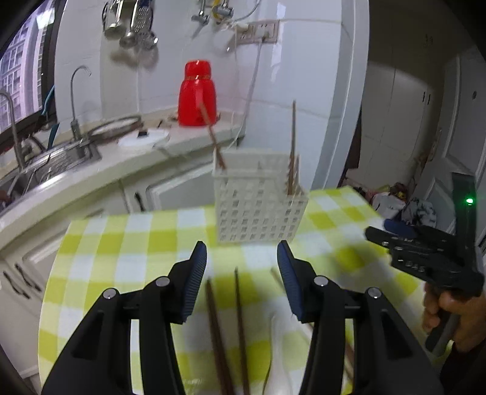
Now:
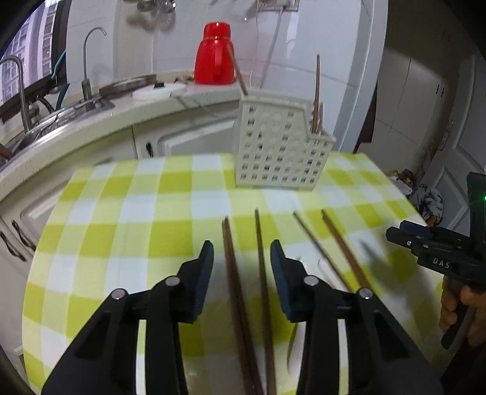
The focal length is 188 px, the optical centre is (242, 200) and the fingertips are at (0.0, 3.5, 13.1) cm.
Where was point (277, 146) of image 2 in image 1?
[252, 211]
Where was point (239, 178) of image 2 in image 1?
[220, 238]
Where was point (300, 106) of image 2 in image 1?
[271, 174]
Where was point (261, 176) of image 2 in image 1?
[240, 236]
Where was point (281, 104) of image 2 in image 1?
[251, 176]
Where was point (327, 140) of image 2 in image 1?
[301, 199]
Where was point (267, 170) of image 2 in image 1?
[245, 231]
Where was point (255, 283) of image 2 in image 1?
[234, 336]
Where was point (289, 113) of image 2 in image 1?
[261, 181]
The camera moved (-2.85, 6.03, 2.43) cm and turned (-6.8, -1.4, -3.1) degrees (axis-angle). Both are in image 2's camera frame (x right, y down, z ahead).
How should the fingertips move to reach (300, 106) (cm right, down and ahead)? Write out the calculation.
Same point in image 1: (271, 174)
Lens distortion: too large to triangulate
Estimated depth: about 21.1 cm
Right of the camera: about 7.5 cm
Down from the camera: about -12.0 cm
From the fingertips = (right, down, depth) - fingertips = (7.5, -12.0, 21.1) - (0.0, 3.5, 13.1) = (7.5, -15.5, 8.0) cm
Between the fingers? no
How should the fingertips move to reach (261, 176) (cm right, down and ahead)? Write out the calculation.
Same point in image 1: (240, 236)
Lens distortion: small
Without the rotation = (240, 236) rotated by (6.8, 1.4, 3.1) degrees = (243, 213)
Parallax in y = 213 - 176 = 37 px
Pixels from centre = 213 - 200 = 13 px
Depth = (focal length * move down - pixels from centre * move ahead) / parallax = (188 * 6.03 - 13 * 2.43) / 37 = (1133.64 - 31.59) / 37 = 1102.05 / 37 = 29.8 cm
Right of the camera = (x - centre x) * depth / focal length = (261 - 242) * 29.8 / 188 = 3.0 cm
Down from the camera = (y - centre y) * depth / focal length = (176 - 200) * 29.8 / 188 = -3.8 cm
From the fingertips = (right, down, depth) - fingertips = (3.0, -3.8, 29.8) - (0.0, 3.5, 13.1) = (3.0, -7.3, 16.7) cm
Between the fingers? no
